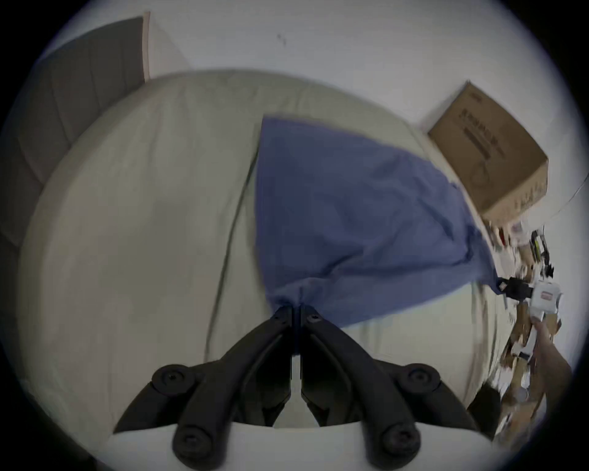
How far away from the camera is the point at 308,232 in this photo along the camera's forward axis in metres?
0.195

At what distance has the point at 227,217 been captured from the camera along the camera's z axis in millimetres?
167

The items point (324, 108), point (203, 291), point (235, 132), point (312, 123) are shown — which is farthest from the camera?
point (324, 108)

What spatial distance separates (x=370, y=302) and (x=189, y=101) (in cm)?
49.3

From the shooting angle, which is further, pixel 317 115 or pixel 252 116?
pixel 317 115

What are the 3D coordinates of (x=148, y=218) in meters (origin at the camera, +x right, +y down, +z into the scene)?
(-0.155, -0.019, 0.142)

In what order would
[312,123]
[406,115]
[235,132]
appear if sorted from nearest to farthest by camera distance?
[235,132] → [312,123] → [406,115]

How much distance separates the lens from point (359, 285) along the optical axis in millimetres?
185

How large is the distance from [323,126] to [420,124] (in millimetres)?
896

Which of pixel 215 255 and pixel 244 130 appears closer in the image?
pixel 215 255

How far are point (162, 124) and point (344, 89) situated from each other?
0.714 m

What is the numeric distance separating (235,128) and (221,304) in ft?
0.842

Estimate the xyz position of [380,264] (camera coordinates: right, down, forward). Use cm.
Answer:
(10.9, 3.6, 20.5)

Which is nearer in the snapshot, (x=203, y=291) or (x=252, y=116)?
(x=203, y=291)

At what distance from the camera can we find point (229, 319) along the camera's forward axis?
0.128 m

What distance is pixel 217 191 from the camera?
0.581 feet

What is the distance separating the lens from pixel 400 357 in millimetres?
149

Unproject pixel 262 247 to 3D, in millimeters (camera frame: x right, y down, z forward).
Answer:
(-32, 11, 166)

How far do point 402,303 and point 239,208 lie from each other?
9.22 inches

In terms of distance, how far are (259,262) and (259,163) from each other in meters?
0.131

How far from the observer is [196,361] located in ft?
0.338

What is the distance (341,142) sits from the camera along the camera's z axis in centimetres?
28.7

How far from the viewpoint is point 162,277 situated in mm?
124
